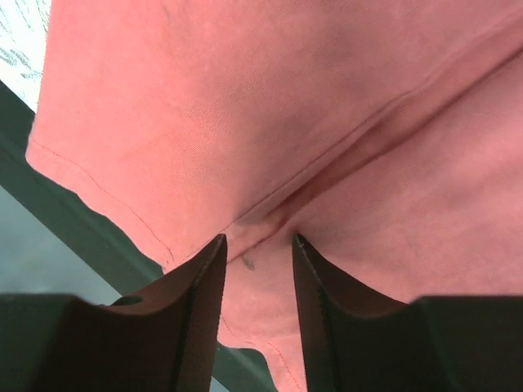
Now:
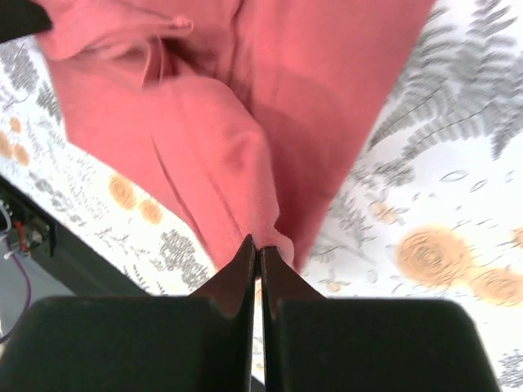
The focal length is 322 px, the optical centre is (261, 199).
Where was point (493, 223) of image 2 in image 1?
out of view
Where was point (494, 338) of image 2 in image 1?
out of view
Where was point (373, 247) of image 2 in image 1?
out of view
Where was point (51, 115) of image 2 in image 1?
out of view
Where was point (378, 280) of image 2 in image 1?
out of view
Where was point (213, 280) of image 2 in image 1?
on the gripper
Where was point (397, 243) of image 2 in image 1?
out of view
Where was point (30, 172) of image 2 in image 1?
out of view
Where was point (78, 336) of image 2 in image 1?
on the gripper
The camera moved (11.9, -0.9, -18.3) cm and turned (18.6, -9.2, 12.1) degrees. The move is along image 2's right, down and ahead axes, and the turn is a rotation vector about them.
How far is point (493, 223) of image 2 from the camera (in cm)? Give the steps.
Match in image 1: out of view, so can't triangulate
Depth ≈ 18.4 cm
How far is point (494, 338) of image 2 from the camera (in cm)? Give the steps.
Match in image 1: out of view, so can't triangulate
Depth ≈ 20.9 cm
